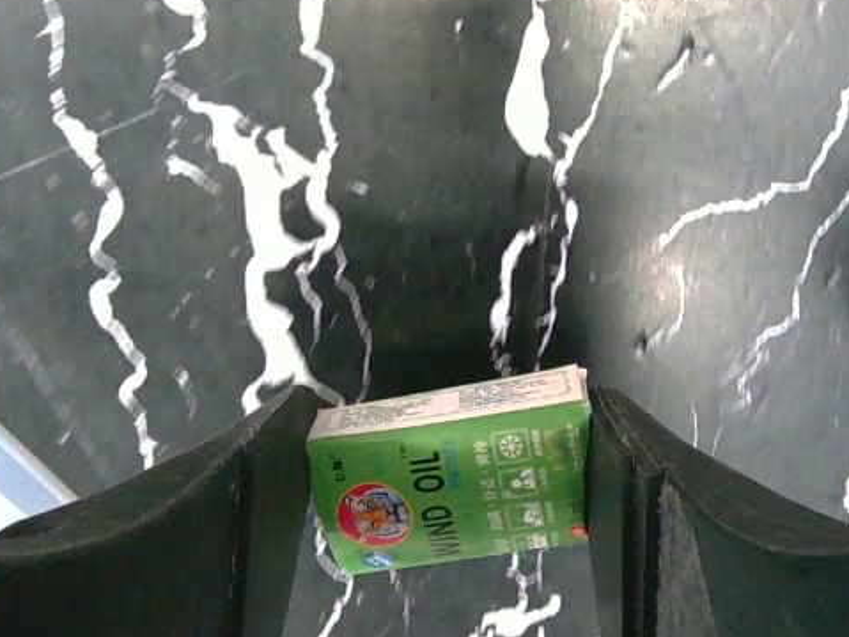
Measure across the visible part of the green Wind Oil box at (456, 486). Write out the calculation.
True span ≈ 3.4 cm
Edge pixels: (441, 390), (468, 558)
Span in the image = sqrt((468 - 441)^2 + (558 - 390)^2) = 170 px
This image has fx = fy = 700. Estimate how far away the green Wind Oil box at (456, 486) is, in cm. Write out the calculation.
Distance from the camera = focal length * true span / span in the image = 700 * 3.4 / 170 = 14.0 cm
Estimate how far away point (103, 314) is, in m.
0.16
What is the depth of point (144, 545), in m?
0.07
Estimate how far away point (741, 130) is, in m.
0.14
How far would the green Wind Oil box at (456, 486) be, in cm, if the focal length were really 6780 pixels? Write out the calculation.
Distance from the camera = focal length * true span / span in the image = 6780 * 3.4 / 170 = 135.6 cm
